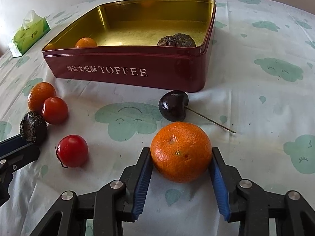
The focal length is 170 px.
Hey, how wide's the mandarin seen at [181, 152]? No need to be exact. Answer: 0.04m.
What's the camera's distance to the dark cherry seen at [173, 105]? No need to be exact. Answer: 0.14m.
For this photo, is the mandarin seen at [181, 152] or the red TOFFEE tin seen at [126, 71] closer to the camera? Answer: The mandarin.
